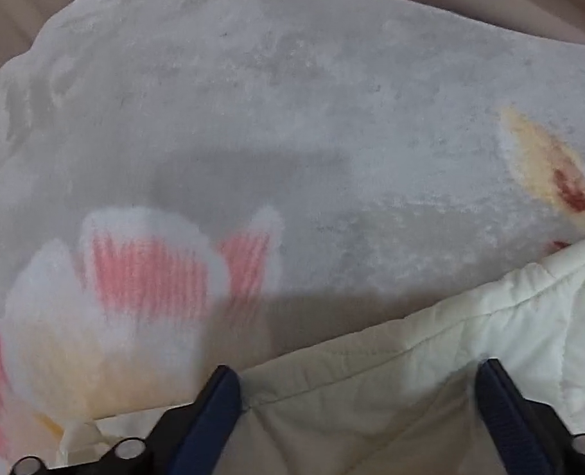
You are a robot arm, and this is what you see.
Q1. How far off is the cream quilted jacket at (581, 334) from whoever took this picture? Answer in a sentence.
A1. The estimated depth of the cream quilted jacket at (581, 334) from the camera is 0.091 meters.

Q2. Give the 3D distance separating the cream quilted jacket at (581, 334) and the floral blanket at (241, 115). Answer in a sentence.
A2. The segment joining the cream quilted jacket at (581, 334) and the floral blanket at (241, 115) has a length of 0.171 meters.

Q3. Give me the depth of the surface at (429, 52). Answer in a sentence.
A3. The picture puts the surface at (429, 52) at a depth of 0.204 meters.

